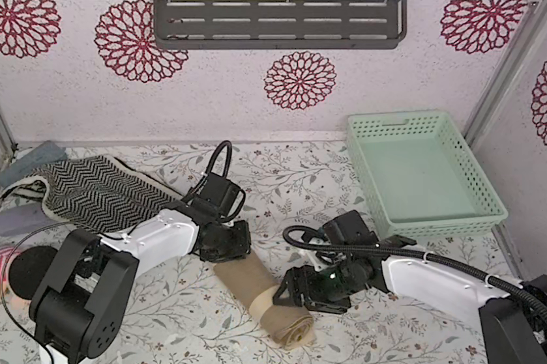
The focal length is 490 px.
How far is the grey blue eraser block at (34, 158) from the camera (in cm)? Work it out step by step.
Endpoints: (5, 171), (62, 146)
Actual size ≈ 14.6 cm
Apparent size = √((62 - 5)² + (171 - 146)²) = 62 px
Distance from the camera = focal length × actual size / apparent size = 490 × 14.6 / 62 = 115.4 cm
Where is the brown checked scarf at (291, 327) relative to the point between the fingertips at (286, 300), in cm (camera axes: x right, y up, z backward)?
-0.1, -3.4, 6.0
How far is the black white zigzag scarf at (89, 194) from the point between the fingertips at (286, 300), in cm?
48.0
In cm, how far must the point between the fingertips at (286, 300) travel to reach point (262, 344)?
9.3
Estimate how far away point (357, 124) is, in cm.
120.4
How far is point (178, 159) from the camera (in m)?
1.211
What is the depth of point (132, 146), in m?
1.232
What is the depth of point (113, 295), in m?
0.542
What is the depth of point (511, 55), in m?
1.059
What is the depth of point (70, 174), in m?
1.129
